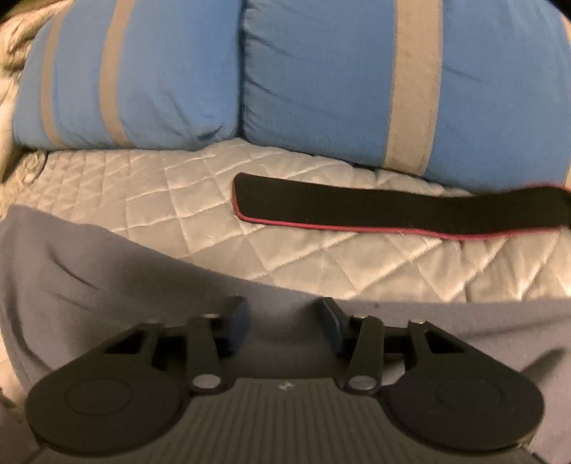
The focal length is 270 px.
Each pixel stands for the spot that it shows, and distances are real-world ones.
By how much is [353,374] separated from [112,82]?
1.401 ft

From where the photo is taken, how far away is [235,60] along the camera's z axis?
0.861 feet

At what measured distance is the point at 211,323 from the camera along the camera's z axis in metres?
0.093

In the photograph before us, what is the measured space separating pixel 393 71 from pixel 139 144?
342 millimetres

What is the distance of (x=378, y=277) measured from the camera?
0.584ft

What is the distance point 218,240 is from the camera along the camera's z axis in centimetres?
20.8

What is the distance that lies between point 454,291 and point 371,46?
22.1cm

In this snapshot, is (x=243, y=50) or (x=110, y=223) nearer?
(x=110, y=223)

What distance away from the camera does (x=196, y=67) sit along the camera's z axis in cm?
25.5

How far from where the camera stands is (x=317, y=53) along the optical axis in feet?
0.680

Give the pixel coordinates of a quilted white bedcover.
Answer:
(178, 185)

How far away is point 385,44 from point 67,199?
0.429m

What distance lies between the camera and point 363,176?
25.1 cm

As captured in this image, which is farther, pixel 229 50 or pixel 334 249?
pixel 229 50

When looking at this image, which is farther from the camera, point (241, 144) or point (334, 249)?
point (241, 144)

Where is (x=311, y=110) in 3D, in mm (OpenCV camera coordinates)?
(27, -132, 243)

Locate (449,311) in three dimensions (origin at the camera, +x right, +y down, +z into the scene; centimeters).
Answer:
(9.7, 4.1, 13.0)

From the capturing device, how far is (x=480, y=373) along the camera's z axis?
0.157 ft
